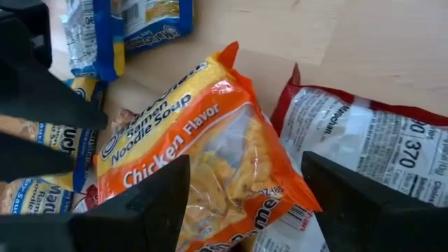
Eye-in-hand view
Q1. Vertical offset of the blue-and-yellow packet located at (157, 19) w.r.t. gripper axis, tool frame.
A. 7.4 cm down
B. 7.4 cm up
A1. B

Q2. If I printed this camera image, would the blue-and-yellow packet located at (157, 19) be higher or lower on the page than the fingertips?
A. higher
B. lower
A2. A

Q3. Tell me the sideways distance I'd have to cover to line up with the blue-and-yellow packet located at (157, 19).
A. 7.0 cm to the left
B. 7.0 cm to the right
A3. A

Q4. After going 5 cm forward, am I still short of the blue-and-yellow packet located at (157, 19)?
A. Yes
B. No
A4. A

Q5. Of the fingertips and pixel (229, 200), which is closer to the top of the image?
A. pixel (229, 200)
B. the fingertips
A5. B

